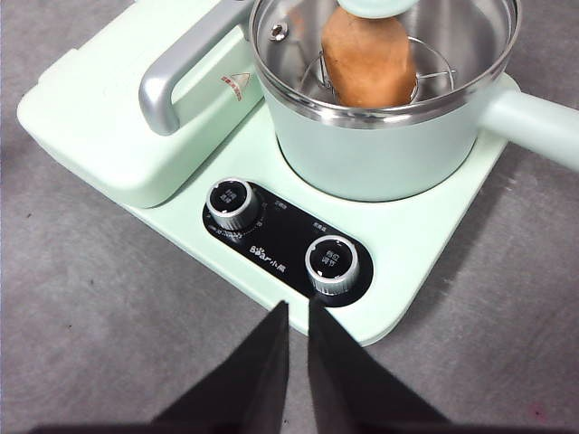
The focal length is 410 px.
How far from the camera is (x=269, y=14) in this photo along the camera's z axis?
0.265 meters

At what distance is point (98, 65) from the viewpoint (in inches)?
14.01

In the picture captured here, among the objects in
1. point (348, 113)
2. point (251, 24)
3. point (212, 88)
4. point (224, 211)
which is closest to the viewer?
point (348, 113)

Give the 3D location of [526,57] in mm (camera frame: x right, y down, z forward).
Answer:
(229, -158, 410)

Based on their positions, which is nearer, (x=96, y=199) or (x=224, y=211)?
(x=224, y=211)

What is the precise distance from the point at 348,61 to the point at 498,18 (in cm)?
9.2

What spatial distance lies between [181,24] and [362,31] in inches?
7.79

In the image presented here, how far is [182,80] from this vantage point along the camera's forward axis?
0.307 metres

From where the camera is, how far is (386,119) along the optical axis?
216 mm

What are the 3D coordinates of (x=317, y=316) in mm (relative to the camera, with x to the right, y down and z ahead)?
(6, 27, 108)

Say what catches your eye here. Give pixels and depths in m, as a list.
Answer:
- steamer (380, 155): 0.241 m
- potato (367, 59): 0.243 m

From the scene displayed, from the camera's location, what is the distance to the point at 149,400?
302mm

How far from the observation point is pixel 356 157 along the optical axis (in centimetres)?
24.7

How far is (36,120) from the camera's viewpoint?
33.3cm

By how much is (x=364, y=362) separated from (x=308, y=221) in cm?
20.6

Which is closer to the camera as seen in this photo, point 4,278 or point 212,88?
point 212,88

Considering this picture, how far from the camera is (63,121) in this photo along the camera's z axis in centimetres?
32.7

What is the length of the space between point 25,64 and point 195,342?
1.472 ft
